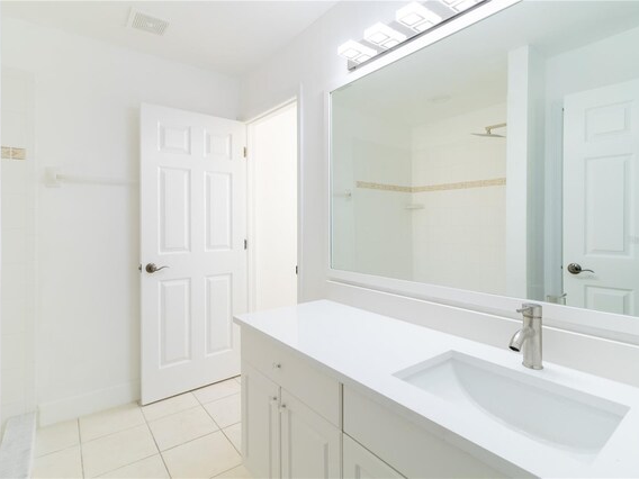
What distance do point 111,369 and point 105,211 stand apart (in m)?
1.07

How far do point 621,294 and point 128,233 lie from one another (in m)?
2.53

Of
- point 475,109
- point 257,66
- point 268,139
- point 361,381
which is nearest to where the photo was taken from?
point 361,381

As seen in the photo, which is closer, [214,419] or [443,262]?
[443,262]

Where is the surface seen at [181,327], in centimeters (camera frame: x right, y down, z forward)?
(-99, 63, 233)

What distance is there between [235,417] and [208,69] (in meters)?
2.51

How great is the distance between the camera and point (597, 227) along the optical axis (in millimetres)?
984

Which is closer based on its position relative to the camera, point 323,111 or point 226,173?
point 323,111

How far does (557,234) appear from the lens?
1.06 meters

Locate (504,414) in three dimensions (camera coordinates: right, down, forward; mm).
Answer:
(526, 498, 959)

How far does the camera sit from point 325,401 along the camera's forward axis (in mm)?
1018

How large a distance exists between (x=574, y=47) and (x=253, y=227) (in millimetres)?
2196

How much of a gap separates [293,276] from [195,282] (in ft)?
3.21

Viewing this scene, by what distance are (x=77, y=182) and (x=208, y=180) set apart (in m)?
0.82

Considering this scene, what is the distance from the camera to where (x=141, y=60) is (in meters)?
2.27

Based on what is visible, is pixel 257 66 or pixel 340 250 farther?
pixel 257 66

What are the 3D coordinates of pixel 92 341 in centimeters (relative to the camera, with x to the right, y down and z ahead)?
(-150, 67, 213)

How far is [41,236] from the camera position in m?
1.95

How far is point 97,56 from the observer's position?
2113 millimetres

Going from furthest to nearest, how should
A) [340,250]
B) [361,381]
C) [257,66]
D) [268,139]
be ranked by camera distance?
1. [268,139]
2. [257,66]
3. [340,250]
4. [361,381]

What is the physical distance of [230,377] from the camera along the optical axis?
101 inches

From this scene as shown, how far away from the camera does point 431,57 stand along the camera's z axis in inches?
55.1

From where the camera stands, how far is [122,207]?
7.31 feet
